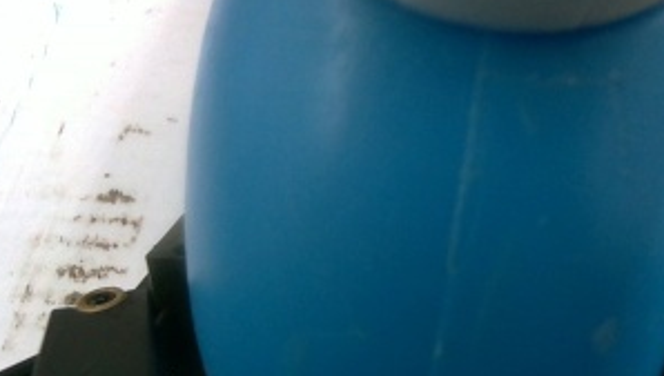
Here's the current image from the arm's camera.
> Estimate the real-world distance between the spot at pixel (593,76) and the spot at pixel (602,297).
Approx. 1.0 inches.
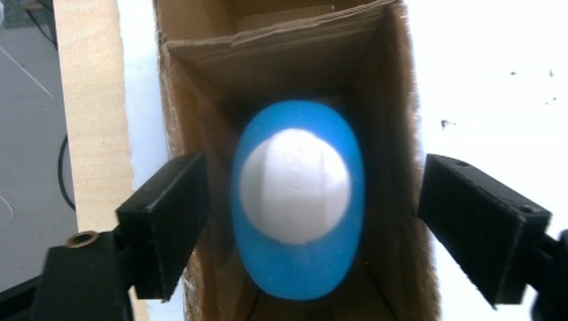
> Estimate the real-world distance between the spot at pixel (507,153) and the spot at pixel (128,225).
Approx. 12.0 inches.
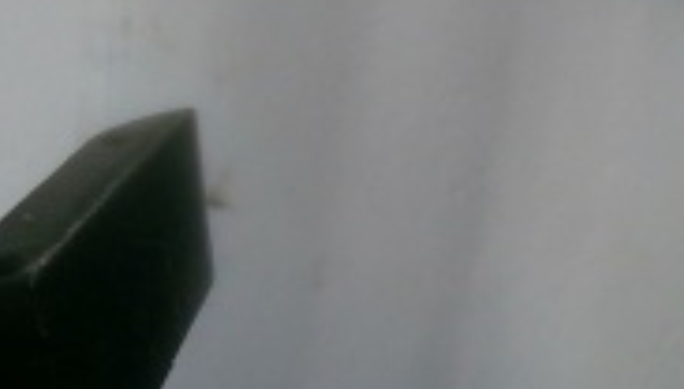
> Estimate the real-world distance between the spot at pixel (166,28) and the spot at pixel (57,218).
Approx. 7.8 inches.
